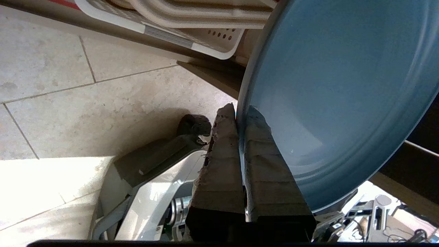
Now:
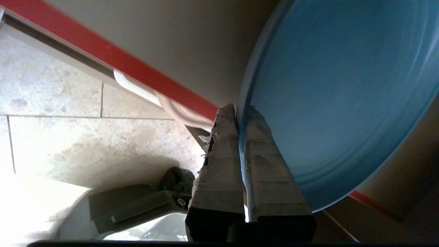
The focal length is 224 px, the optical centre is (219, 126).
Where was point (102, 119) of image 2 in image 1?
[97, 84]
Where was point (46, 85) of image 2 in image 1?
[26, 61]
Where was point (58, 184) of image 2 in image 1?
[81, 159]
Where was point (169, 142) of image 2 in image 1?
[172, 91]
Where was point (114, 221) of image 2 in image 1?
[142, 174]
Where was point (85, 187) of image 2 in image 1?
[108, 156]
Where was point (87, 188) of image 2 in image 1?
[110, 157]
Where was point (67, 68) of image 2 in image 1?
[38, 36]
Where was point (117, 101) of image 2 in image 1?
[105, 60]
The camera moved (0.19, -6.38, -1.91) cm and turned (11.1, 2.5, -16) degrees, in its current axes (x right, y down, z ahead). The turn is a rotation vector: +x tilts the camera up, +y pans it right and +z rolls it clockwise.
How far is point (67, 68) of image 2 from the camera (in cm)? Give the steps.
In image 1: (38, 36)
Lens distortion: small
With the camera's turn undone = (38, 36) rotated by (-11.1, -2.5, 16) degrees = (61, 36)
Shift in y = 36 − 68 = -32 px
Pixels from centre = 36 − 126 = -90 px
Depth = (focal length × move down − pixels from centre × move ahead) / shift = (224 × (-6.38) − (-90) × (-1.91)) / (-32) = (-1429.12 − 171.9) / (-32) = -1601.02 / (-32) = 50.0 cm
